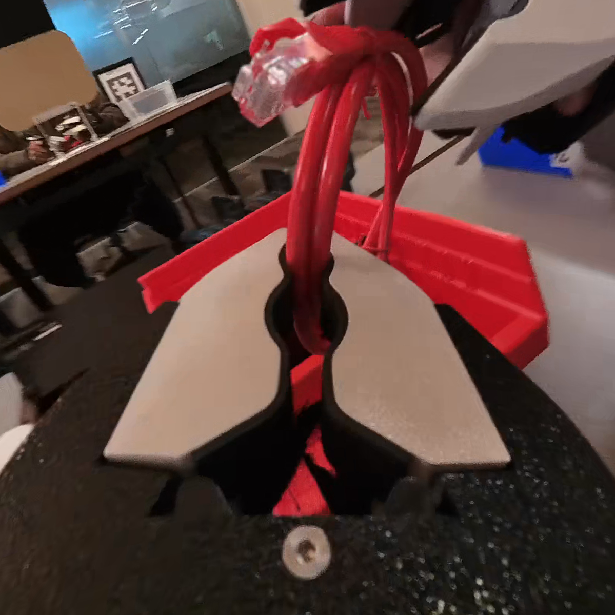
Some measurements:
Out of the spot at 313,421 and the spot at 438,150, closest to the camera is the spot at 313,421.
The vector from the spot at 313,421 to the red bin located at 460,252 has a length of 6.4 inches.
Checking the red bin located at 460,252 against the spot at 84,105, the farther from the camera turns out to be the spot at 84,105.
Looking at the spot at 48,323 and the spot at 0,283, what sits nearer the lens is the spot at 48,323.
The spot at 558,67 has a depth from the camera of 3.6 inches.
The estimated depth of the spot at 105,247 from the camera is 106.9 inches.
